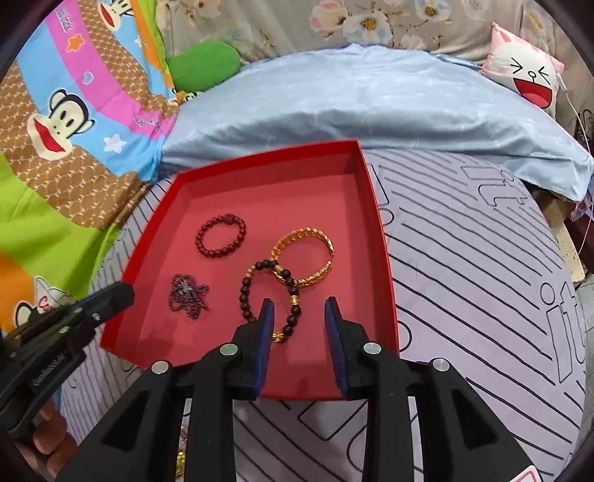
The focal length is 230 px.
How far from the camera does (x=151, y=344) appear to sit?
183mm

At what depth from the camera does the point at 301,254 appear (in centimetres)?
20.9

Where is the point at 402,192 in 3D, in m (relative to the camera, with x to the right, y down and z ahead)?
(0.115, -0.063, 0.229)

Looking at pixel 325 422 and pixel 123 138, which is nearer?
pixel 325 422

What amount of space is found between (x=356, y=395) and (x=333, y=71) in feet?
2.401

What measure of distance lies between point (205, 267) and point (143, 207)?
9.36 inches

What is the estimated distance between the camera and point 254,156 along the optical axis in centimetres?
25.1

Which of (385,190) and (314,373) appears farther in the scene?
(385,190)

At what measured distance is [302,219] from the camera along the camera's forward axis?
0.773 feet

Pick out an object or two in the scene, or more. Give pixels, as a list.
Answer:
- red tray (382,260)
- dark beaded bracelet (270,297)
- gold bangle (303,256)

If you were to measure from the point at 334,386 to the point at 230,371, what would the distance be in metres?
0.098

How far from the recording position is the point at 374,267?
179 mm

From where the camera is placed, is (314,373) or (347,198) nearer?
(314,373)

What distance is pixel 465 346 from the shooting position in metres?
0.127

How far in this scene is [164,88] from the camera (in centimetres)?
54.6

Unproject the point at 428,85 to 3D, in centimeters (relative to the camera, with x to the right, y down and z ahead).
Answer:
(30.7, -38.6, 37.3)

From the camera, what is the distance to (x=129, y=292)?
0.424ft

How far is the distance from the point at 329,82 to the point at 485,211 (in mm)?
454
